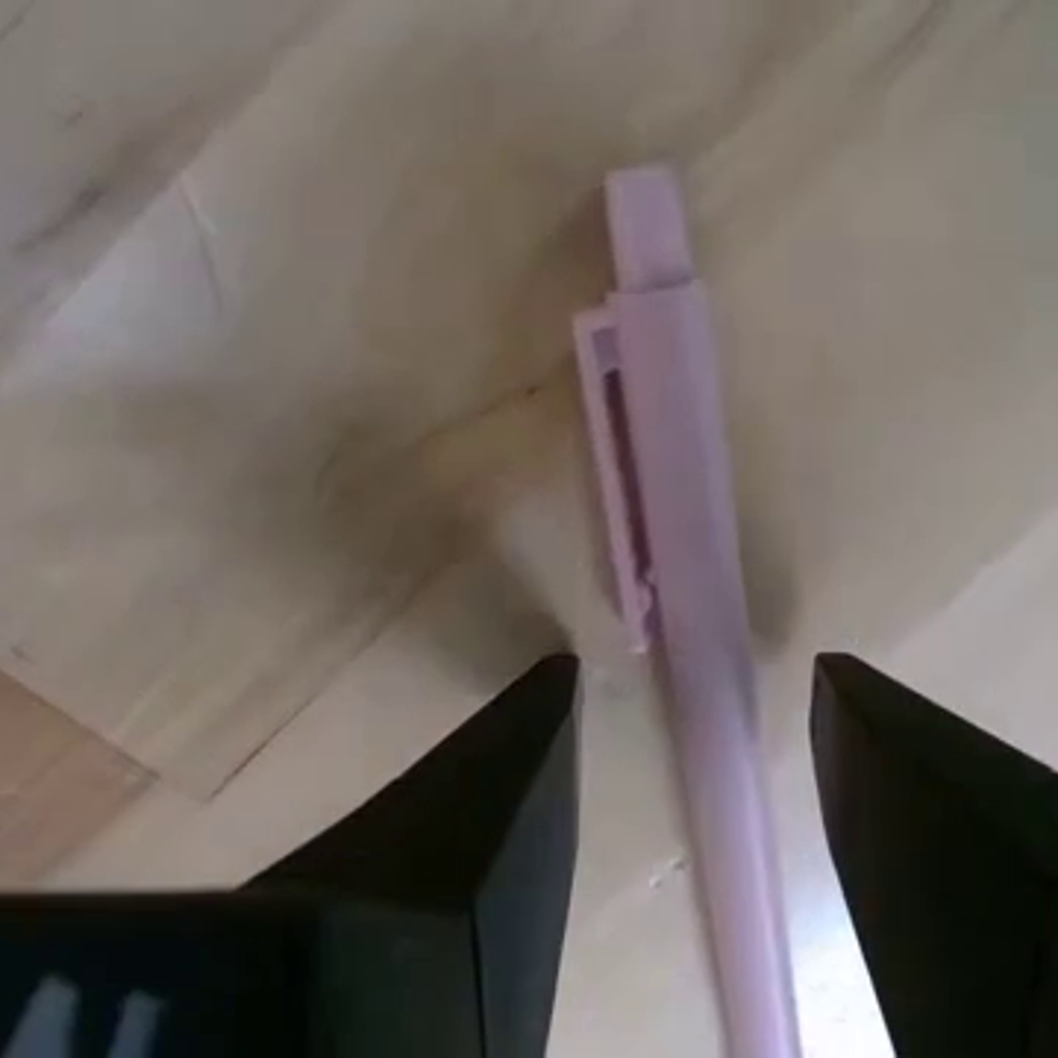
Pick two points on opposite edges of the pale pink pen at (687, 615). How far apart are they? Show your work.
Actual size ≈ 1.4 cm
Edge pixels: (627, 623), (744, 608)
Size in the image = √((744 − 627)² + (623 − 608)²) = 118 px
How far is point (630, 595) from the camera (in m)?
0.109
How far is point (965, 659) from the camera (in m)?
0.123
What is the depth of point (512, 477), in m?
0.103
